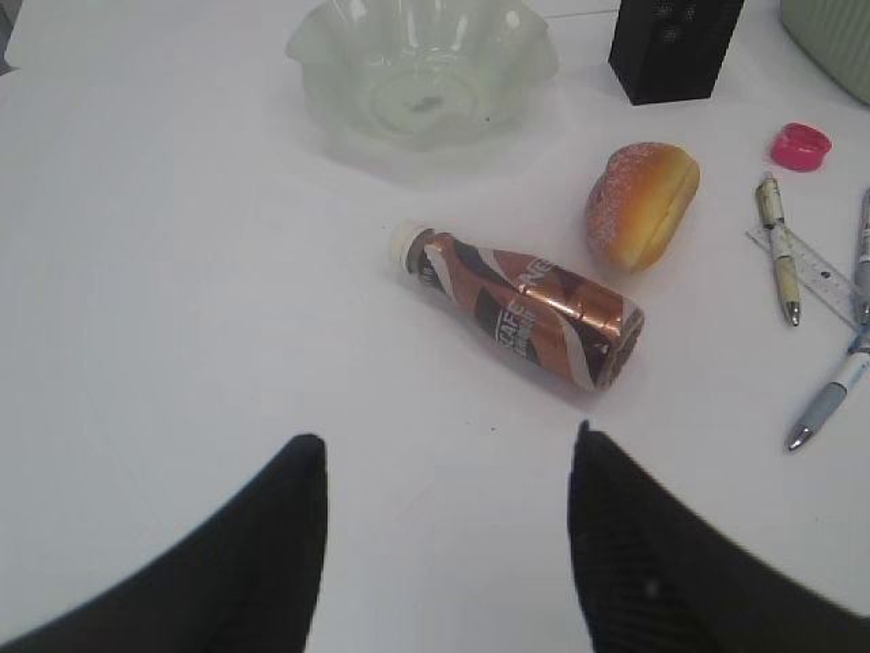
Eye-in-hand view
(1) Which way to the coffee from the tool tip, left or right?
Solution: Right, judging by the image.
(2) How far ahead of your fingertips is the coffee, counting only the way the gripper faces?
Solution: 25.4 cm from the fingertips.
